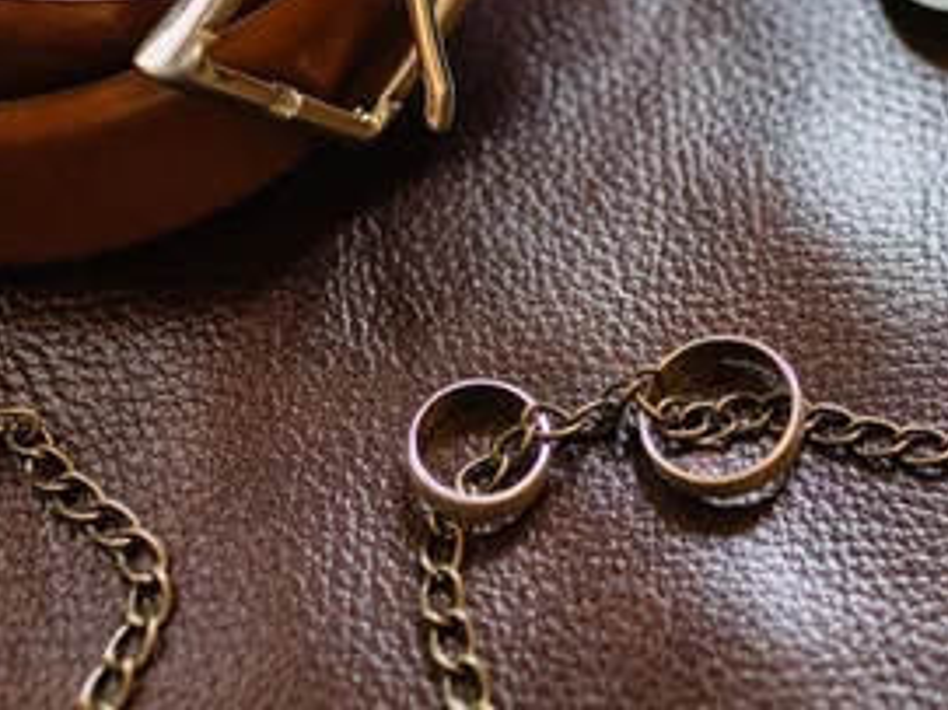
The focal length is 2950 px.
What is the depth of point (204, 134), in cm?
36.2
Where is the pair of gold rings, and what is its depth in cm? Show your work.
Location: (652, 438)
Edges: (407, 463), (806, 403)
Apparent size = √((806 - 407)² + (463 - 403)²) = 403 px
True size ≈ 4.9 cm
Distance = focal length · true size / apparent size = 2950 · 4.9 / 403 = 35.9 cm
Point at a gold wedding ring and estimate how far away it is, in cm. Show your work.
Location: (704, 368)
Edges: (718, 337), (732, 501)
Apparent size = √((732 - 718)² + (501 - 337)²) = 165 px
True size ≈ 2.0 cm
Distance = focal length · true size / apparent size = 2950 · 2.0 / 165 = 35.8 cm
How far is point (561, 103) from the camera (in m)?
0.392
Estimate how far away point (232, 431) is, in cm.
36.2
